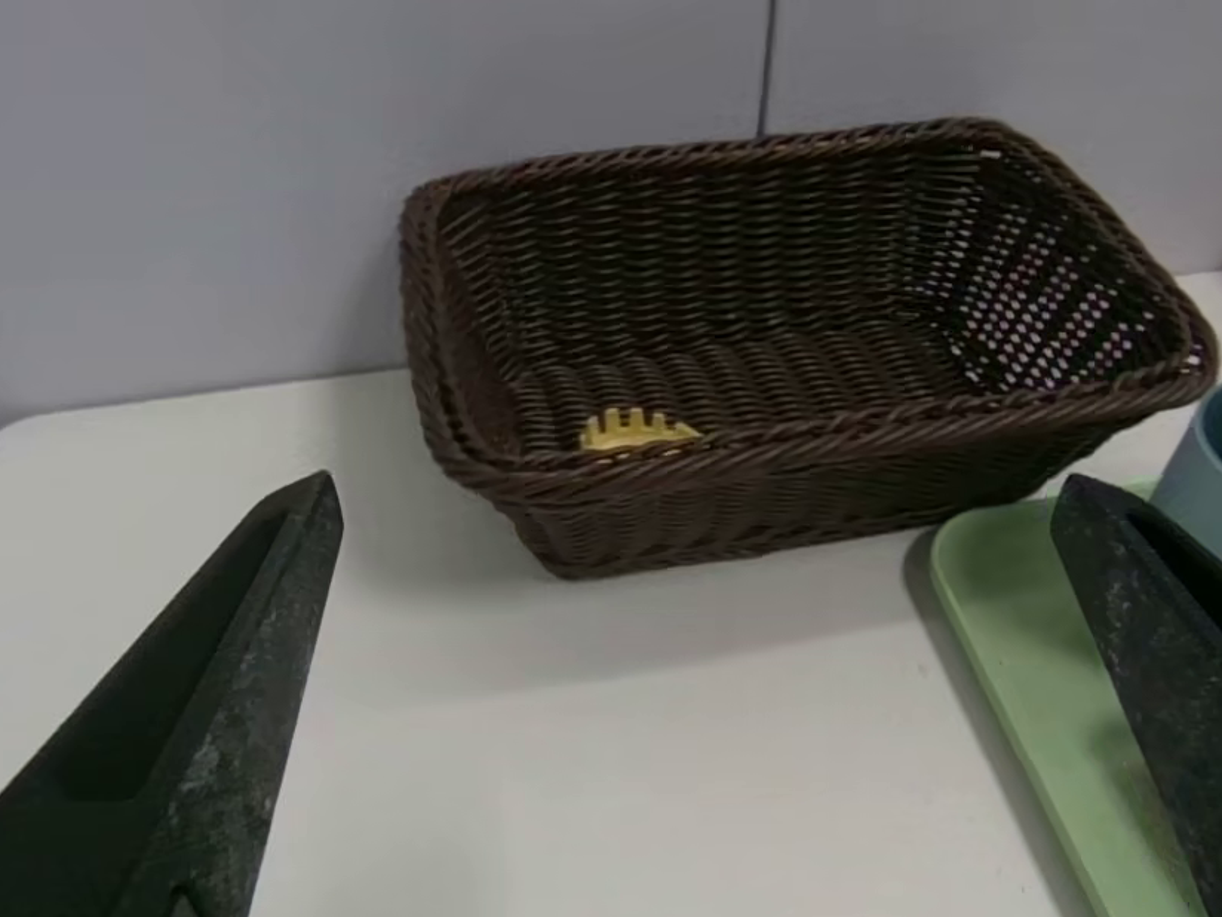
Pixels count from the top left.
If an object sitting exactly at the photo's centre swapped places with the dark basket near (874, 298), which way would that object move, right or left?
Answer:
right
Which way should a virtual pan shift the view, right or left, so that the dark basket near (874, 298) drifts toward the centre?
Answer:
right
